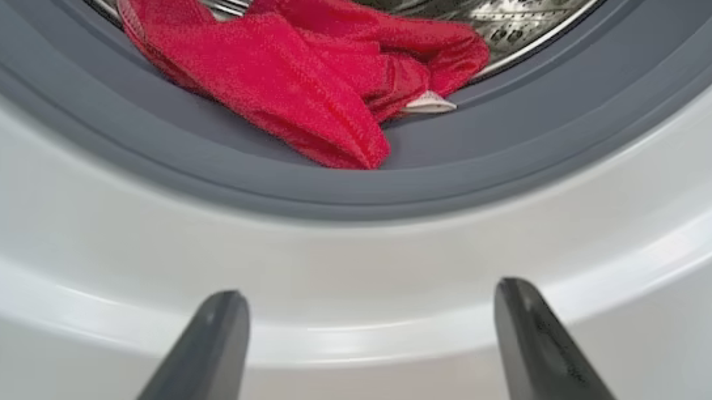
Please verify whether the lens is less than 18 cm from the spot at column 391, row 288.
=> no
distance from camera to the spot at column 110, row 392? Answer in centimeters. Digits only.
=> 30.5
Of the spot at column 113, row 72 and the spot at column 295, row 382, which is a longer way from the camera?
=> spot at column 295, row 382
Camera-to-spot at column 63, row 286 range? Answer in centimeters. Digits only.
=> 27.4
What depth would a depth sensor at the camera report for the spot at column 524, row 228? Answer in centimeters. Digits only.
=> 29.2
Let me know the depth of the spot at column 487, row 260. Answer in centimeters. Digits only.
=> 30.3
